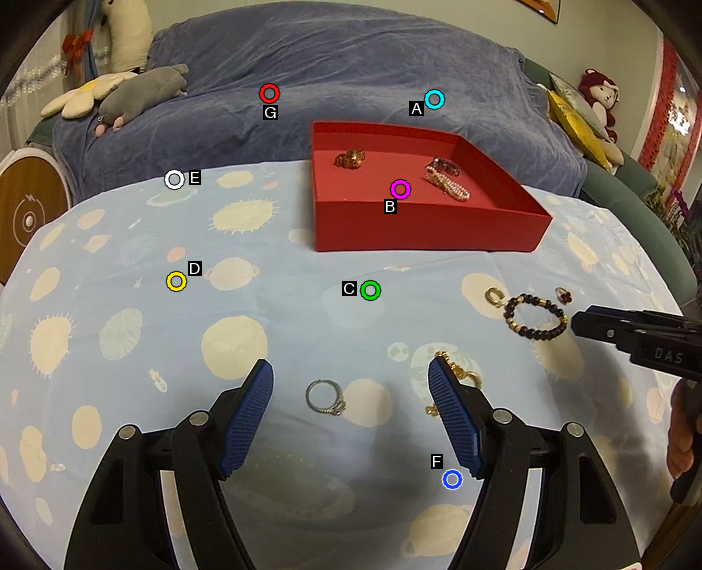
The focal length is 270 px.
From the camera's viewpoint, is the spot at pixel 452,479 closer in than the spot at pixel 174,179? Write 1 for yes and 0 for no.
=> 1
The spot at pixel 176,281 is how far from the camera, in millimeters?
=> 187
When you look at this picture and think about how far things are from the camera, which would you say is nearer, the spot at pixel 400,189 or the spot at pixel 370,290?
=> spot at pixel 370,290
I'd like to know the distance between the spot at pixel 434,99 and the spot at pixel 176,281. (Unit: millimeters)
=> 1078
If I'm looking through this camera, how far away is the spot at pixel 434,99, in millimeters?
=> 818
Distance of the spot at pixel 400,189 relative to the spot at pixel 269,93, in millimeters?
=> 779
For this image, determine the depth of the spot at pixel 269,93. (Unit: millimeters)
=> 715
